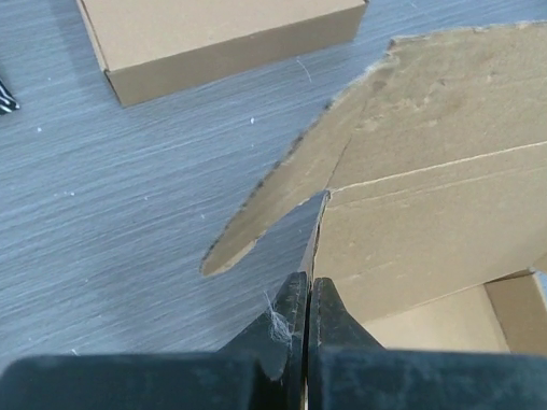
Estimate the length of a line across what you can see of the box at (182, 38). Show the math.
Physical span ≈ 25.9 cm
Edges: (90, 38), (350, 38)
Apparent span = 350 - 90 = 260 px
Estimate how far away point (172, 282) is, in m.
0.386
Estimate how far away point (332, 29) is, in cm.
43.5
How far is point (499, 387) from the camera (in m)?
0.033
